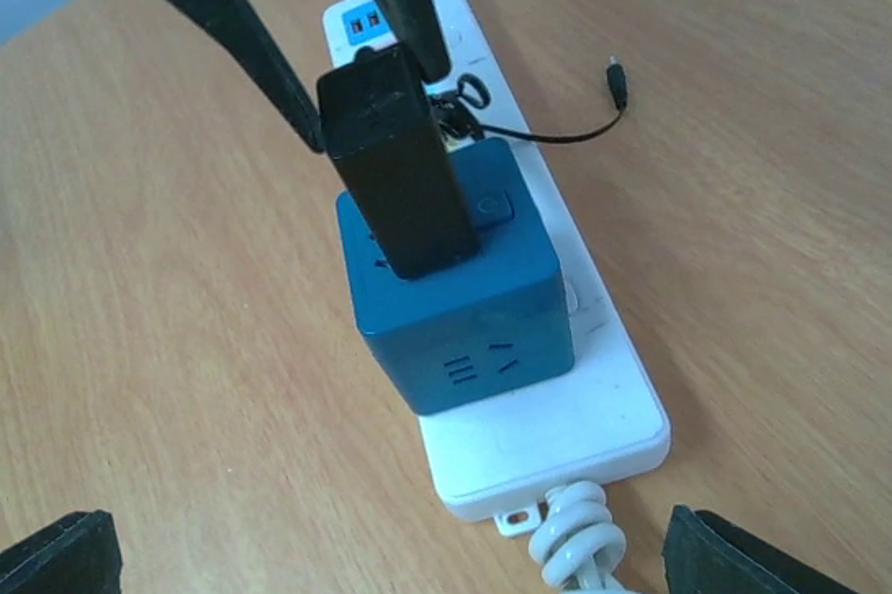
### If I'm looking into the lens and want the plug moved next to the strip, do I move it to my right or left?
Left.

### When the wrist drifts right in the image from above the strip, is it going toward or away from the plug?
Away from.

